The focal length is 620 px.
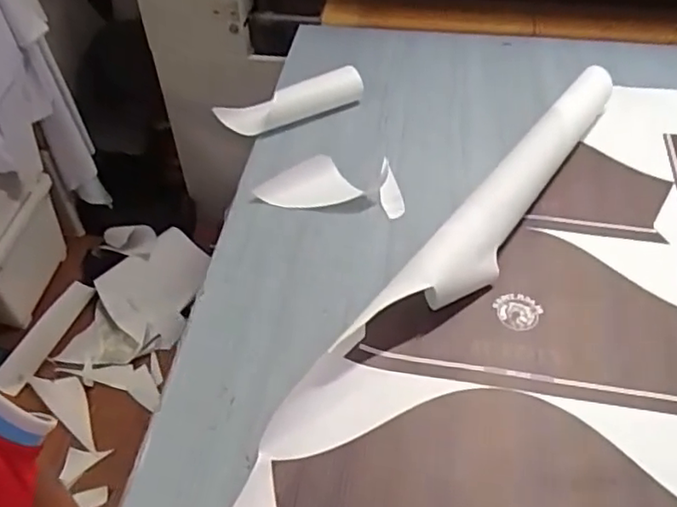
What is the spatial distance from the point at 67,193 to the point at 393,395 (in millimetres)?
1420

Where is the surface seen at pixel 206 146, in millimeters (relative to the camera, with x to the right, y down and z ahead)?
(-381, -308, 1794)

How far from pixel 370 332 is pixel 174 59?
3.555 ft

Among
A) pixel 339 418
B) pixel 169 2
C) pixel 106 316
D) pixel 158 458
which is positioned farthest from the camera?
pixel 106 316

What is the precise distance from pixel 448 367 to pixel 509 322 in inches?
4.97

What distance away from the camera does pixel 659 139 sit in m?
1.208

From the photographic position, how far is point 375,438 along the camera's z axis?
774mm

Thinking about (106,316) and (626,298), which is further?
(106,316)

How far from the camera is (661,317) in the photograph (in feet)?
2.985

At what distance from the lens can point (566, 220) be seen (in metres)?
1.046

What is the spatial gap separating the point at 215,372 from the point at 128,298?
0.929 meters

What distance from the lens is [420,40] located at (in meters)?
1.454

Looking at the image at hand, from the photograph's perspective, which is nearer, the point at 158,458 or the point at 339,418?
the point at 339,418

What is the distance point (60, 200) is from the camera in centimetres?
185.1

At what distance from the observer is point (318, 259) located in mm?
1006

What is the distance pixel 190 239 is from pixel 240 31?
65.6 cm

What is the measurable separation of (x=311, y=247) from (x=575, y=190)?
481 mm

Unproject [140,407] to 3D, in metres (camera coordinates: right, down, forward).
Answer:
(-0.509, 0.394, 1.594)

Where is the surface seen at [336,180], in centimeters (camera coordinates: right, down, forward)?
(-0.3, -12.6, 107.6)

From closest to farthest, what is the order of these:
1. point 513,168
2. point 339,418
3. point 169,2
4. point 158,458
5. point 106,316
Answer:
point 339,418, point 158,458, point 513,168, point 169,2, point 106,316

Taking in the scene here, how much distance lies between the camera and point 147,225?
1.863 m

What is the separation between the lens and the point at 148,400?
1.608m

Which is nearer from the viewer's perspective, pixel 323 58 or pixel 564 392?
pixel 564 392
